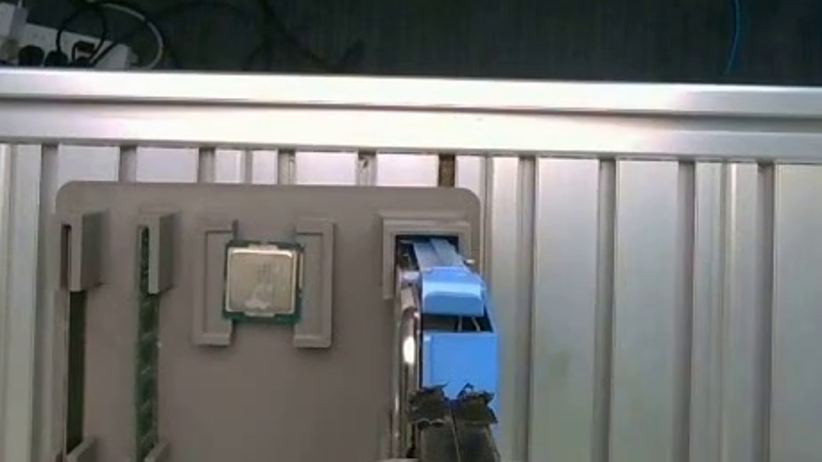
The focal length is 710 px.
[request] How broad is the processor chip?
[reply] 1.4 inches.
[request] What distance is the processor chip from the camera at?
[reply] 13.0 inches.
